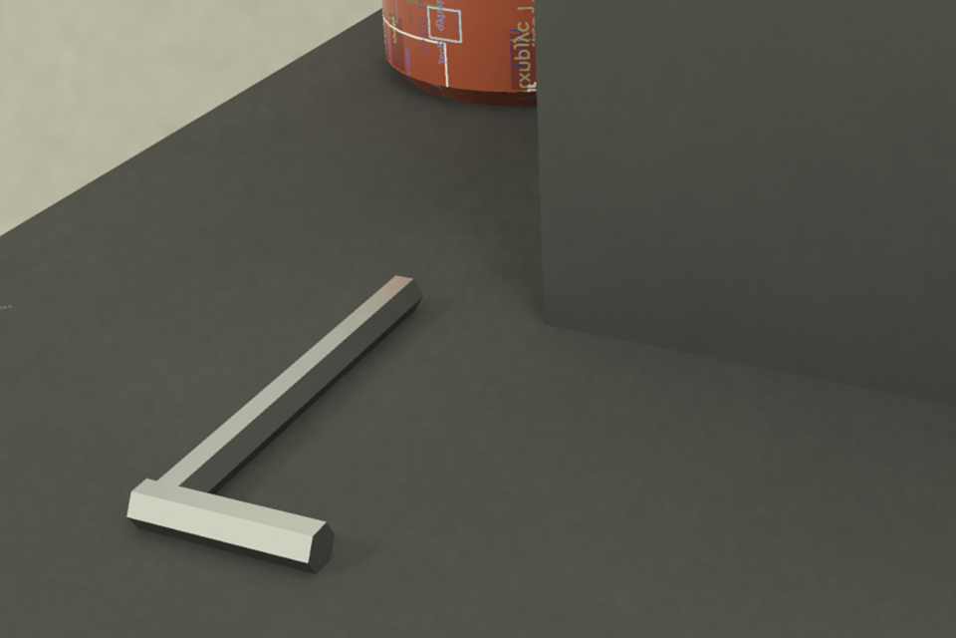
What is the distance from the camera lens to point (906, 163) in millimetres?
256

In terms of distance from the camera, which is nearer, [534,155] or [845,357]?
[845,357]

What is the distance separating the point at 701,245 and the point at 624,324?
2.4 centimetres

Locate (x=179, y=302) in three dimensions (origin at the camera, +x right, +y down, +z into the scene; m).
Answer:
(-0.062, -0.003, 0.322)

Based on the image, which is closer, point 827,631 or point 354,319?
point 827,631

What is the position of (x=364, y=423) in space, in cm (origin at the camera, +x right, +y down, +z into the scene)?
(-2.0, 1.8, 27.5)

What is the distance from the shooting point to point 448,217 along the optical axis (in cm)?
35.6

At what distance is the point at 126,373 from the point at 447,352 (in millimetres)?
61

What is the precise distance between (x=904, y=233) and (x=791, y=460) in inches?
1.69

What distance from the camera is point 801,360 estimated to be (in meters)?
0.282

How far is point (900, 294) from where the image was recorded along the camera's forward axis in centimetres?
26.7

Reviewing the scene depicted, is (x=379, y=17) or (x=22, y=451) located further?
(x=379, y=17)

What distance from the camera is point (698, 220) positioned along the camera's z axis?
0.280 meters

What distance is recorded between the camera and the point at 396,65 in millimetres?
436

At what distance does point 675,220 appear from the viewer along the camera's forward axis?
0.282 meters

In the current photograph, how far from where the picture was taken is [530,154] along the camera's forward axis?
39.0 centimetres

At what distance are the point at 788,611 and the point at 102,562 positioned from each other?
10.4cm
